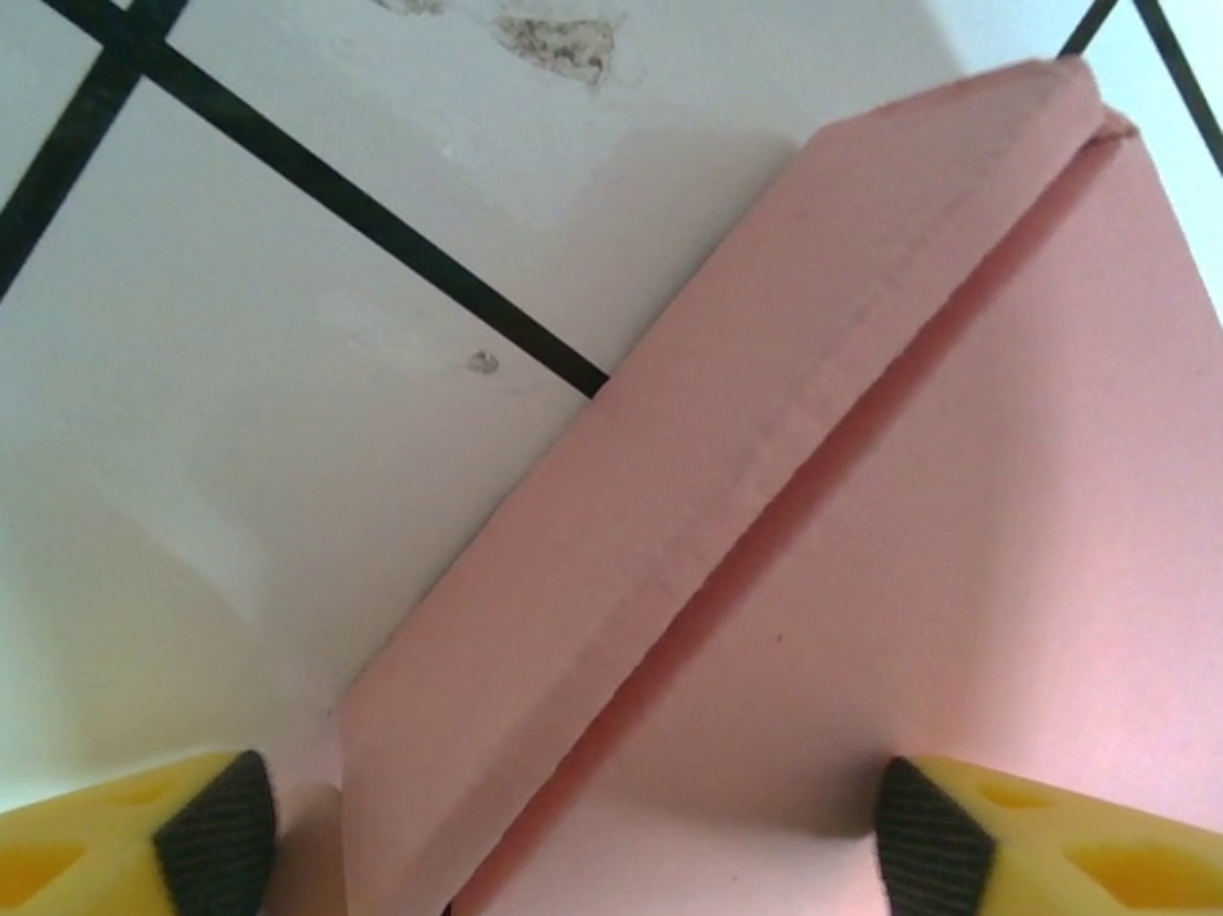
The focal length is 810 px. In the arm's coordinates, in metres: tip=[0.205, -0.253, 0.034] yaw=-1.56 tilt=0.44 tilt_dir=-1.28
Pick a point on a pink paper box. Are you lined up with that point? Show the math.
Pink paper box: at (888, 501)
Going straight down, the gripper lands at: (575, 791)
Error right in the picture ≈ 0.028 m
Error up in the picture ≈ 0.037 m
Picture right, in the arm's axes = (cos(yaw), sin(yaw)) = (cos(-1.56), sin(-1.56)) = (0.011, -1.000)
Picture up, in the arm's axes = (-sin(yaw), cos(yaw)) = (1.000, 0.011)
Move = error right × picture right + error up × picture up = 0.028 × (0.011, -1.000) + 0.037 × (1.000, 0.011) = (0.037, -0.028) m
Target = tip + move = (0.205, -0.253) + (0.037, -0.028) = (0.242, -0.281) m
Length of the move = √(0.037² + (-0.028)²) = 0.046 m
Lined up (within 0.02 m)? 0.046 ≥ 0.02, so no
